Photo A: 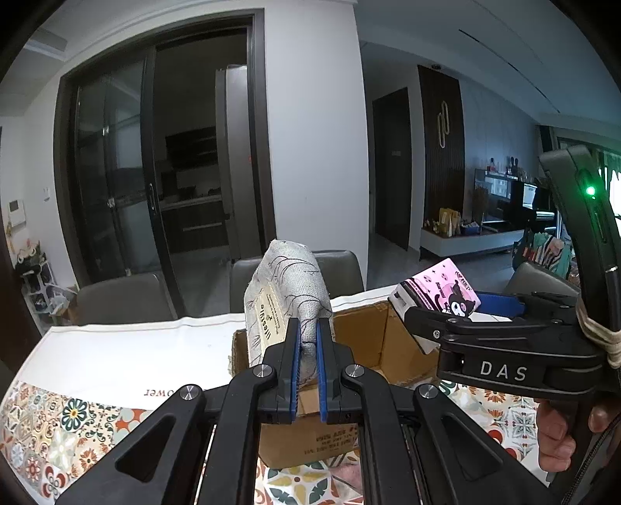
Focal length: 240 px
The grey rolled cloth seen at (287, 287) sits fourteen centimetres from the camera.
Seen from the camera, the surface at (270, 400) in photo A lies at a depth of seven centimetres.
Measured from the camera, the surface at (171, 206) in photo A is two hundred eighty-five centimetres away.
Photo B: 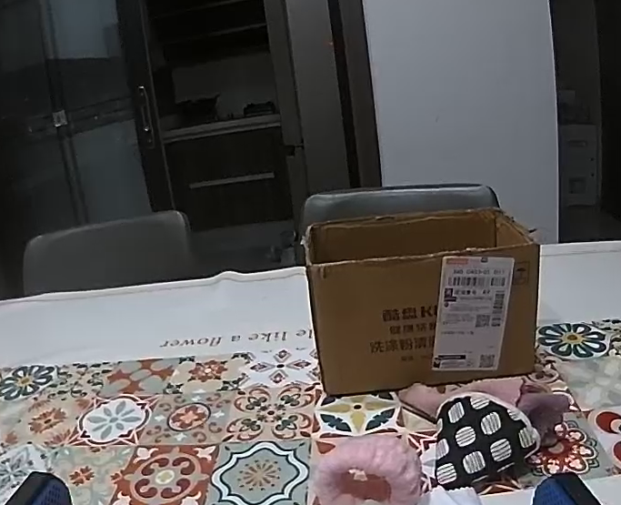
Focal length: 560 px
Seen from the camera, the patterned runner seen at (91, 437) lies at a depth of fifty-five centimetres.
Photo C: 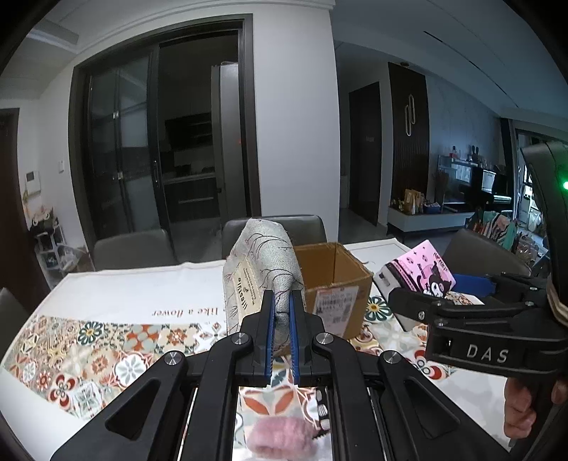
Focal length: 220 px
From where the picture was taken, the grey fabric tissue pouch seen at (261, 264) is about fourteen centimetres away.
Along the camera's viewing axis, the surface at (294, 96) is one hundred twenty-two centimetres out.
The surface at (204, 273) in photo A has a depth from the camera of two hundred fifty centimetres.
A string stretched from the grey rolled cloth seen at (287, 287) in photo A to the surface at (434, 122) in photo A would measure two hundred seventy-six centimetres.
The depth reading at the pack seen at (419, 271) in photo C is fourteen centimetres.
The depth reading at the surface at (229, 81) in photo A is one hundred thirteen centimetres.
